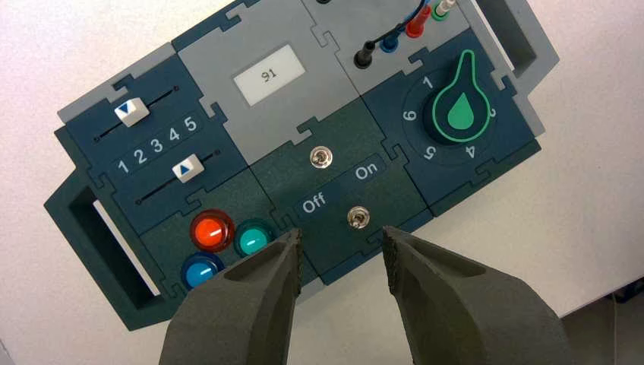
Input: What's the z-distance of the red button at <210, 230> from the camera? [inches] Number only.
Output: 9.6
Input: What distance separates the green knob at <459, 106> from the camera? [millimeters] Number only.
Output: 232
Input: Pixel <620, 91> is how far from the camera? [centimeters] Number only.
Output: 34.1
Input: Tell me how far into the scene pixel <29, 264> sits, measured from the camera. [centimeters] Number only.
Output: 33.2
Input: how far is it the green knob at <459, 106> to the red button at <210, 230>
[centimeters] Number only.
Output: 20.1
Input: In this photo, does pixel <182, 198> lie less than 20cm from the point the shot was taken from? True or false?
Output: False
